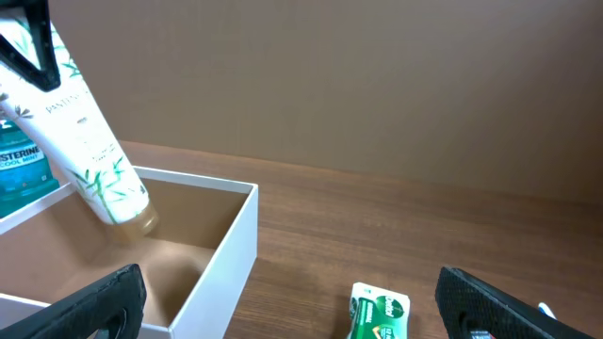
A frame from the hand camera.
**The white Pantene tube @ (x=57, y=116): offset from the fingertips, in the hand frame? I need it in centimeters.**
18.9 left, 1.0 up, 15.9 forward

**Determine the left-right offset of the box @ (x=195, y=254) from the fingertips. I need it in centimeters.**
12.7 left

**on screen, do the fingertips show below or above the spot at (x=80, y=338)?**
above

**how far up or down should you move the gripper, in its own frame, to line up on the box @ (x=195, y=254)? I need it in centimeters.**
17.8 down

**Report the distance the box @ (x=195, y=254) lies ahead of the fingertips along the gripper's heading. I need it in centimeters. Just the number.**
22.1

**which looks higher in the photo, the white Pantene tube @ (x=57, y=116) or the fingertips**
the white Pantene tube @ (x=57, y=116)

